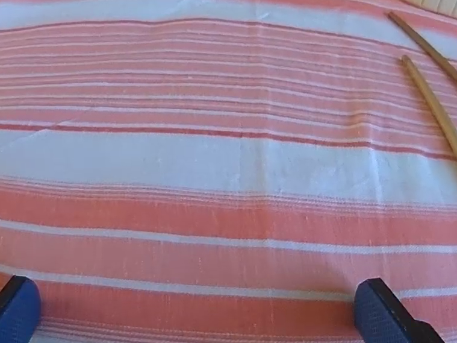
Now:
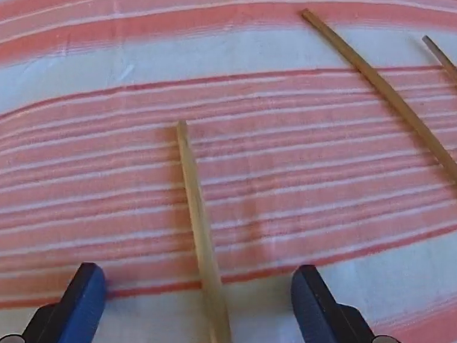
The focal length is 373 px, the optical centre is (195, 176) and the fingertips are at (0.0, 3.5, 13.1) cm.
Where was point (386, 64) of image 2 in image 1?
[450, 57]
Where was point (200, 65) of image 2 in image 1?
[318, 25]
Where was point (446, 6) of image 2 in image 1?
out of view
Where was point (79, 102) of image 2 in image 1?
[226, 24]
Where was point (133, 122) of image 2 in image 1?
[268, 43]
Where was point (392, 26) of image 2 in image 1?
[455, 37]
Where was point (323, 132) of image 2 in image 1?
[403, 80]
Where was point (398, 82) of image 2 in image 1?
out of view
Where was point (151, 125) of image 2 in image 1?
[281, 47]
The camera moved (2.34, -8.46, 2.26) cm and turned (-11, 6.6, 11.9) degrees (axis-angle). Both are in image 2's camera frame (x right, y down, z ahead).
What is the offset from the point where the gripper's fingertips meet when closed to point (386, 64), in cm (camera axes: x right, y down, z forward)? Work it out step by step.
Match in image 1: (450, 57)
Lens distortion: too large to triangulate
Depth ~ 15.7 cm
Right of the camera ~ 9.2 cm
Down from the camera ~ -5.4 cm
From the fingertips = (right, down, depth) - fingertips = (9.2, -5.4, 15.7) - (0.0, 3.5, 13.1) = (9.2, -8.9, 2.6) cm
Would closing now pinch that exact spot? no
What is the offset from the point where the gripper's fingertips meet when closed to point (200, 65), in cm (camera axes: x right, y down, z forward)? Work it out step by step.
Match in image 1: (318, 25)
Lens distortion: too large to triangulate
Depth ~ 15.4 cm
Right of the camera = (x - centre x) * depth / focal length = (200 - 195) * 15.4 / 373 = 0.2 cm
Down from the camera = (y - centre y) * depth / focal length = (65 - 176) * 15.4 / 373 = -4.6 cm
From the fingertips = (right, down, depth) - fingertips = (0.2, -4.6, 15.4) - (0.0, 3.5, 13.1) = (0.2, -8.1, 2.3) cm
Would closing now pinch that exact spot? no
